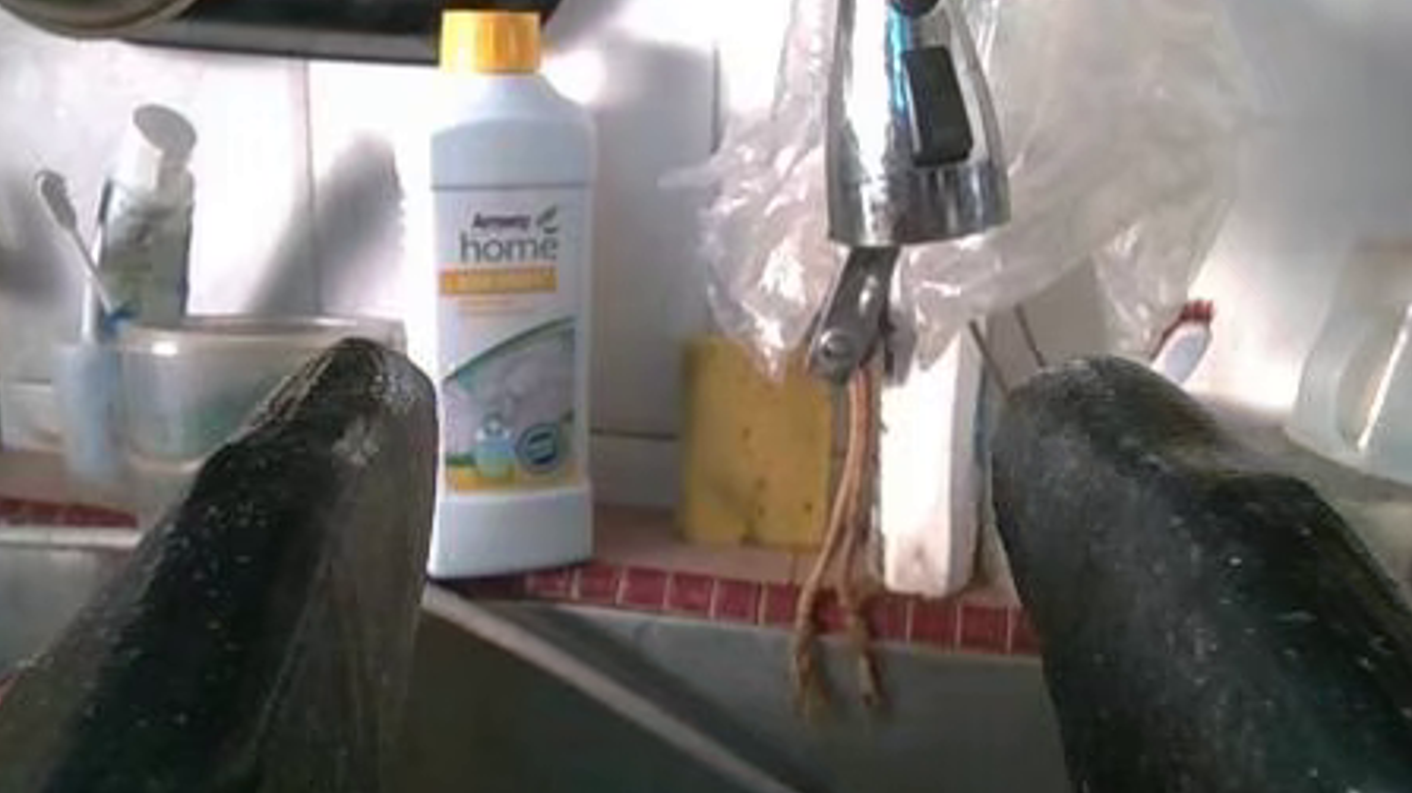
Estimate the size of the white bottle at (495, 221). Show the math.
Real size: about 22.8 cm
Opposite edges: (495, 14), (495, 573)
Size in the image = 573 - 14 = 559 px
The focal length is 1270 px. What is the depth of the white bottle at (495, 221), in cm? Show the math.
Distance from the camera = focal length * real size / size in the image = 1270 * 22.8 / 559 = 51.8 cm
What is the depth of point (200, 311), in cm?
64.6
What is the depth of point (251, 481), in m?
0.07
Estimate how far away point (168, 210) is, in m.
0.56
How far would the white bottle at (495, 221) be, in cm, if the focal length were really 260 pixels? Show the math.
Distance from the camera = focal length * real size / size in the image = 260 * 22.8 / 559 = 10.6 cm
